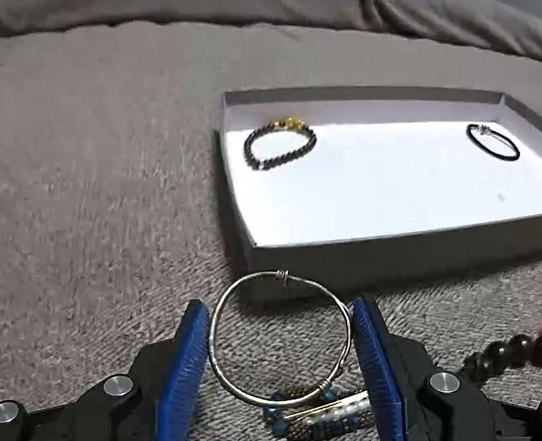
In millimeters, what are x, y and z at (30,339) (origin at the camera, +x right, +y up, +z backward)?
(-113, -56, -156)

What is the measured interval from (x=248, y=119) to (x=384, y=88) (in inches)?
4.88

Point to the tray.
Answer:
(437, 229)

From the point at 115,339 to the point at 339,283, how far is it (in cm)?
10.6

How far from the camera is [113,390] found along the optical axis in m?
0.07

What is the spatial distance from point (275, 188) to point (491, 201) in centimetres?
15.7

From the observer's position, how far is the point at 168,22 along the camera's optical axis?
637mm

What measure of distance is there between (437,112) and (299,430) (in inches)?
12.60

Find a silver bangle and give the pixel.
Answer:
(277,339)

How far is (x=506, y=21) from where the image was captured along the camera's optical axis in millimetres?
683

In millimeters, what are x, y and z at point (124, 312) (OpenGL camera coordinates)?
(-69, -43, -175)

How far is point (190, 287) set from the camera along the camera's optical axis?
19.1cm

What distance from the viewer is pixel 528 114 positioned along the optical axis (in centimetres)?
32.3

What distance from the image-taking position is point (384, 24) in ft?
2.17

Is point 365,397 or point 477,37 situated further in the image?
point 477,37

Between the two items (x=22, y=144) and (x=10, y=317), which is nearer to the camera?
(x=10, y=317)

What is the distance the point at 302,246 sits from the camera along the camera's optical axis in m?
0.16

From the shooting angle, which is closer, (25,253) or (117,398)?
(117,398)

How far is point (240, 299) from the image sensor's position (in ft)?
0.62
